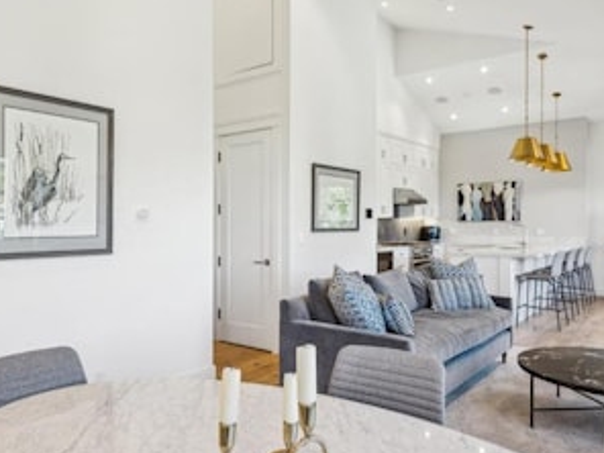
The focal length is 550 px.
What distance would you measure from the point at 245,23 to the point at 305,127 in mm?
1236

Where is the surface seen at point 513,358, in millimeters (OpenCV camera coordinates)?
(1932, 1213, 5295)

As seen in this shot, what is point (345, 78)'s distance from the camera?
5936mm

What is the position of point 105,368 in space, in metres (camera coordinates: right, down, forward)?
(-1.28, 0.91, 3.50)

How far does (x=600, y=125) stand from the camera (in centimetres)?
995

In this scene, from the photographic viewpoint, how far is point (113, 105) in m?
3.55

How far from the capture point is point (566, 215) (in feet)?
32.5

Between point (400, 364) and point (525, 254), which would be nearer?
point (400, 364)

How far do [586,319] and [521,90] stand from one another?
3465mm

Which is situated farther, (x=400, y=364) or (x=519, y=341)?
(x=519, y=341)

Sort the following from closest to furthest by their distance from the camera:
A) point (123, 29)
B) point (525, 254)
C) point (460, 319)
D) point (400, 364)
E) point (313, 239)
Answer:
1. point (400, 364)
2. point (123, 29)
3. point (460, 319)
4. point (313, 239)
5. point (525, 254)

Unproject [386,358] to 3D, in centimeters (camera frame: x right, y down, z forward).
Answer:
(29, 46, 199)

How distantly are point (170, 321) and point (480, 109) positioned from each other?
24.0 ft

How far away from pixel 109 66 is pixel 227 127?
2.14 metres

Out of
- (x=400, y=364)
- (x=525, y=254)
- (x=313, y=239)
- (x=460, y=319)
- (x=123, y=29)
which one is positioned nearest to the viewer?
(x=400, y=364)

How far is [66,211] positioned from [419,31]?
640 cm

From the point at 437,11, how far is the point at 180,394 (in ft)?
21.3

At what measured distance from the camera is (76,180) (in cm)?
333

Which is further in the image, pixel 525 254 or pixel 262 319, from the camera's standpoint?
pixel 525 254

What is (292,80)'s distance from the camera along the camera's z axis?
5172mm

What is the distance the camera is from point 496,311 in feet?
16.9

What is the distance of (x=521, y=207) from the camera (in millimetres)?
10228

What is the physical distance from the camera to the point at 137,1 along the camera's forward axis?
3675 mm
